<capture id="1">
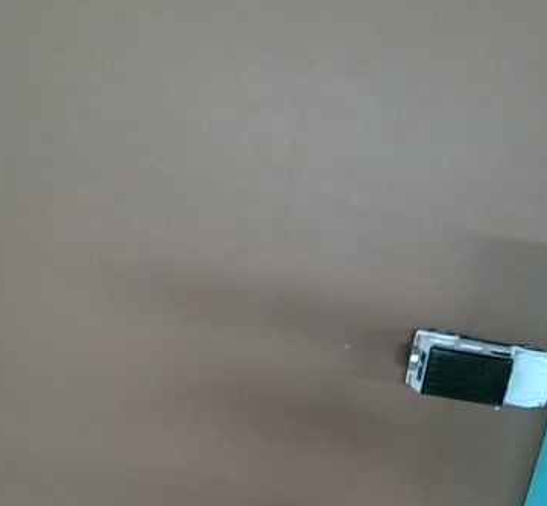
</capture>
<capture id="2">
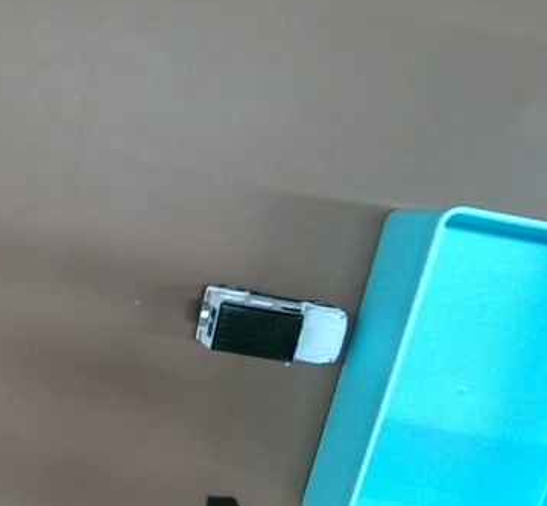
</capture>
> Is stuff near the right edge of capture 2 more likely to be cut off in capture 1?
Yes.
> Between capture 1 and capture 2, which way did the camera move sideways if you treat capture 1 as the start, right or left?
Right.
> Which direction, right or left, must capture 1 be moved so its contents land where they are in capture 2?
Left.
